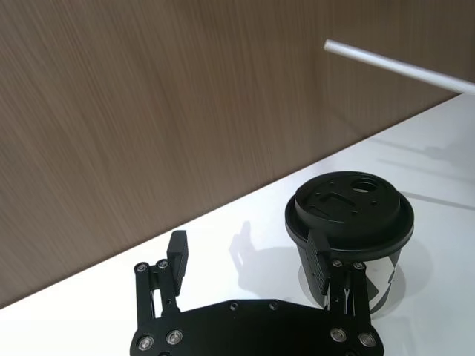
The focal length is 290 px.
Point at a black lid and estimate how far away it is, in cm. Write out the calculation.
Pixel: (365, 218)
Endpoints: (286, 215), (413, 215)
Apparent size = 413 - 286 = 127 px
Physical size ≈ 8.3 cm
Depth = focal length × physical size / apparent size = 290 × 8.3 / 127 = 19.0 cm
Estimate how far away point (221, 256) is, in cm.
35.7
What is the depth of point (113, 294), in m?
0.345
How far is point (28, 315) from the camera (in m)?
0.347
